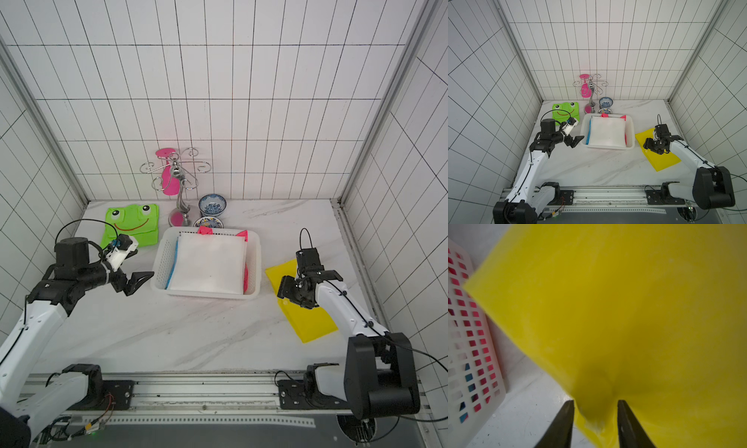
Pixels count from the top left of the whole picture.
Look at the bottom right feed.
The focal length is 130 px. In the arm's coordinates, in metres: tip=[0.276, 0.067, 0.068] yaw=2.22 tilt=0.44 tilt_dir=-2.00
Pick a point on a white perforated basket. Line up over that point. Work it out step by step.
White perforated basket: pixel (450, 340)
Going straight down, the gripper lands at: (606, 379)
Offset right in the picture: about -0.141 m
Offset up in the picture: about 0.043 m
Picture right, in the arm's axes = (cos(yaw), sin(yaw)) = (cos(2.22), sin(2.22)) = (-0.605, 0.797)
Picture up, in the arm's axes = (-sin(yaw), cos(yaw)) = (-0.797, -0.605)
Move = offset right * picture right + offset up * picture up = -0.141 * (-0.605, 0.797) + 0.043 * (-0.797, -0.605) = (0.051, -0.138) m
Target = tip + move = (0.276, 0.067) + (0.051, -0.138) = (0.327, -0.071) m
Length of the move = sqrt(0.051^2 + (-0.138)^2) = 0.147 m
Already lined up (within 0.02 m)? 0.147 >= 0.02, so no
